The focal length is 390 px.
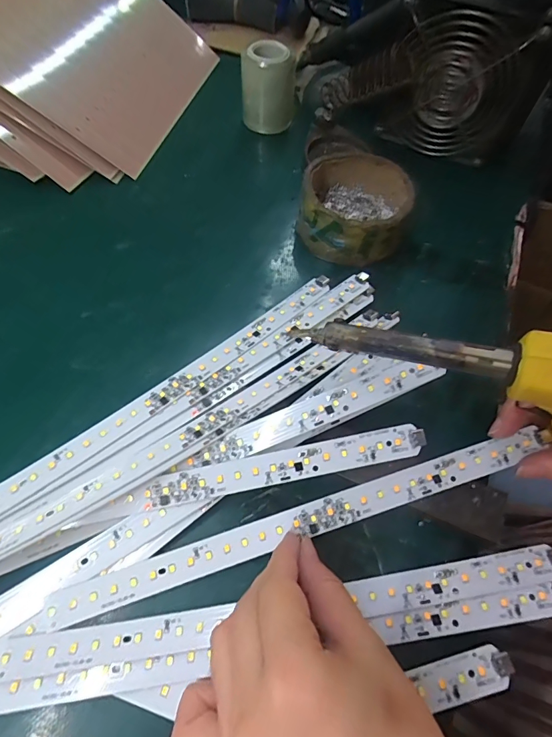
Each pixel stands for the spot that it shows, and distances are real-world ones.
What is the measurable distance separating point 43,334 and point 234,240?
0.546 feet

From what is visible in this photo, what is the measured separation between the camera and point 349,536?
22.4 cm

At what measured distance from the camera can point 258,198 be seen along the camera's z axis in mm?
360

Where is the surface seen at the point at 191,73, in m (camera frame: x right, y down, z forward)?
(-0.091, -0.317, 0.417)

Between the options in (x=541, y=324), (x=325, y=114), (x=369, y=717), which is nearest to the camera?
(x=369, y=717)

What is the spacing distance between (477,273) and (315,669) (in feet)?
1.005

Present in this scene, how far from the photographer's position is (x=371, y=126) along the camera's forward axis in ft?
1.245

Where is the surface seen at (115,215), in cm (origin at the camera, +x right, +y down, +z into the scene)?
(-13.9, -13.2, 33.6)

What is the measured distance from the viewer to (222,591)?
0.208 meters

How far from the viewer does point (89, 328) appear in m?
0.284

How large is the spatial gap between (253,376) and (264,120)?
28.3 cm

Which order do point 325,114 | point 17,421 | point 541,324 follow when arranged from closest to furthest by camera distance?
1. point 17,421
2. point 325,114
3. point 541,324

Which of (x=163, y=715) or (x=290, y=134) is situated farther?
(x=290, y=134)

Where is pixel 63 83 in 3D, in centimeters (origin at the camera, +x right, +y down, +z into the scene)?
(-18.4, -24.6, 33.6)

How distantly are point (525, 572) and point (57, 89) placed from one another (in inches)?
19.20

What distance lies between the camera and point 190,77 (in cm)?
41.5

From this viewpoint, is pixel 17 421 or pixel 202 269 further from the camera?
pixel 202 269

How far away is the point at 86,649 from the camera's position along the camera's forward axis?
0.619 feet

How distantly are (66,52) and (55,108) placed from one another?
63 mm

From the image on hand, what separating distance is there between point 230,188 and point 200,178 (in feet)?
0.099

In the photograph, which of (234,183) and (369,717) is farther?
(234,183)

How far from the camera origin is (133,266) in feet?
1.027

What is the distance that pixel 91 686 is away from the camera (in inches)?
7.20
